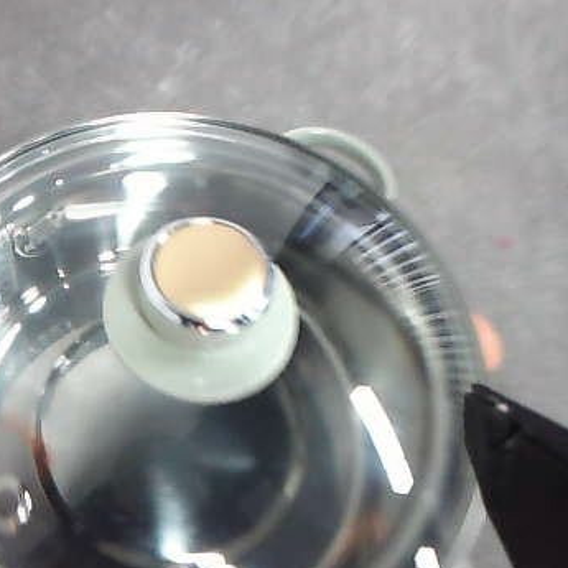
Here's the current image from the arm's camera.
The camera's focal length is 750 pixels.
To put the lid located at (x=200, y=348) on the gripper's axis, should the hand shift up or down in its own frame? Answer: Down.
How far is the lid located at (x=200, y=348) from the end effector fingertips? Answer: Approximately 11.5 cm.
